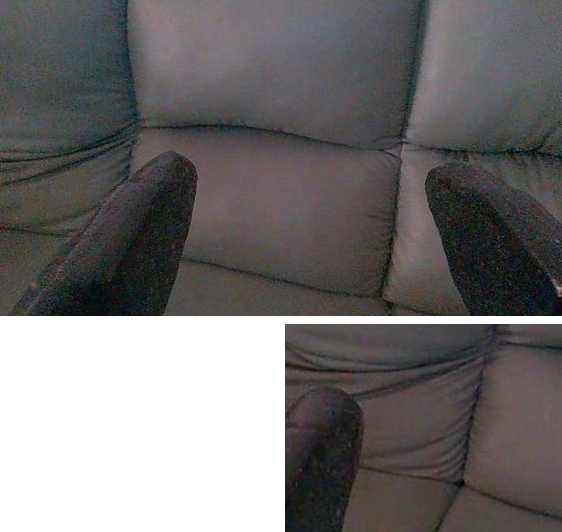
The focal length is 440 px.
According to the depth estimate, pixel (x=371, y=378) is 27 in from the camera.
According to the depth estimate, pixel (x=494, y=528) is 26 in from the camera.
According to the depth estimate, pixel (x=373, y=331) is 26 in from the camera.
